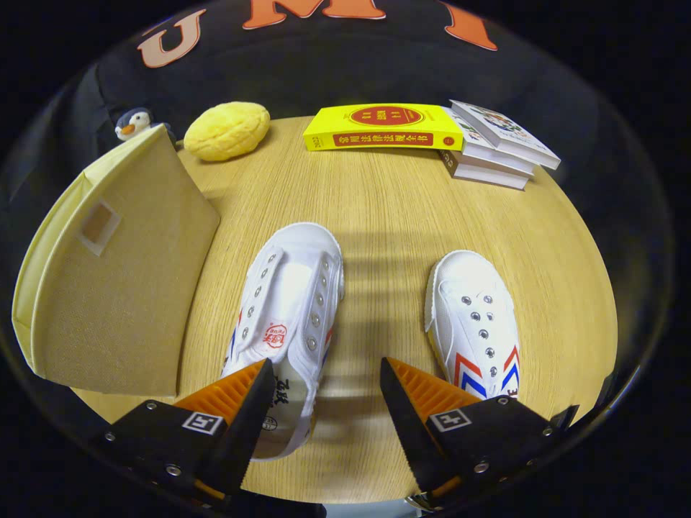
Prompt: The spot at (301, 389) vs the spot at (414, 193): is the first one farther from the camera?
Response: No

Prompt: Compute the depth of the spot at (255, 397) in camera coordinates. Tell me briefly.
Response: The camera is 0.090 meters from the spot at (255, 397).

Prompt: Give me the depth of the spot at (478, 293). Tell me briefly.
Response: 0.170 meters or so.

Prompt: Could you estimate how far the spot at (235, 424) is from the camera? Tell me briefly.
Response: Maybe 0.064 meters.

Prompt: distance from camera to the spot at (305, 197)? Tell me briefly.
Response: It's about 0.297 meters away.

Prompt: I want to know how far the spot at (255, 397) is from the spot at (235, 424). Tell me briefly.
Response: Somewhere around 0.026 meters.

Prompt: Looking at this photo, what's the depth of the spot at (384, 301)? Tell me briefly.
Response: About 0.216 meters from the camera.

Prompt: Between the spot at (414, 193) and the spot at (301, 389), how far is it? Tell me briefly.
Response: About 0.288 meters, straight-line.

